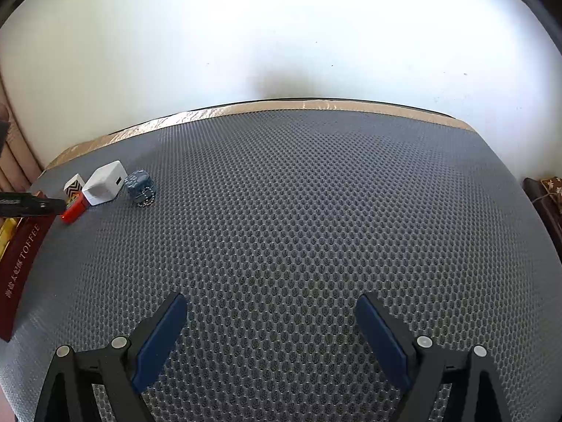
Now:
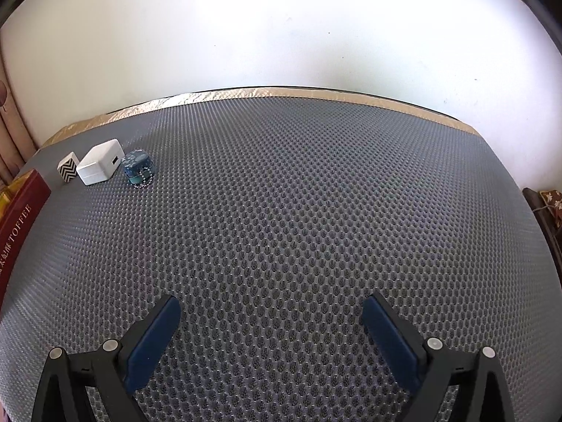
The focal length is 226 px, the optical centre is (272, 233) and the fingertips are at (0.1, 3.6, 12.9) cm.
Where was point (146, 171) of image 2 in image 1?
[148, 190]
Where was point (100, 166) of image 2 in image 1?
[105, 187]
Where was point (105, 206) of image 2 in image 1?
[110, 225]
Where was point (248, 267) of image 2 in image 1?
[243, 276]
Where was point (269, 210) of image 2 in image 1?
[262, 221]
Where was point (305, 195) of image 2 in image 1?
[296, 205]
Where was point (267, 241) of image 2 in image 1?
[261, 251]
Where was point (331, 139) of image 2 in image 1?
[323, 147]
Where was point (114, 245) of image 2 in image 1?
[121, 260]
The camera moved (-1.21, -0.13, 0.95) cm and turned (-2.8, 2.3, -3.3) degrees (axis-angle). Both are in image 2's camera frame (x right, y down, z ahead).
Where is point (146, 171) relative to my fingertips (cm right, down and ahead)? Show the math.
Match in image 1: (148, 190)
Lens distortion: too large to triangulate
Depth ≈ 19.9 cm
Right of the camera ≈ -12.9 cm
Down from the camera ≈ -6.3 cm
From the fingertips = (right, down, depth) - fingertips = (-12.9, -6.3, 19.9) - (0.1, 3.6, 12.9) = (-13.0, -9.9, 7.0) cm
Between the fingers? no
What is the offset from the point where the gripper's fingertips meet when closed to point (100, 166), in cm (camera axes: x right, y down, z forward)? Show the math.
Match in image 1: (105, 187)
Lens distortion: too large to triangulate
Depth ≈ 20.0 cm
Right of the camera ≈ -20.2 cm
Down from the camera ≈ -7.8 cm
From the fingertips = (right, down, depth) - fingertips = (-20.2, -7.8, 20.0) - (0.1, 3.6, 12.9) = (-20.3, -11.4, 7.1) cm
Between the fingers? no
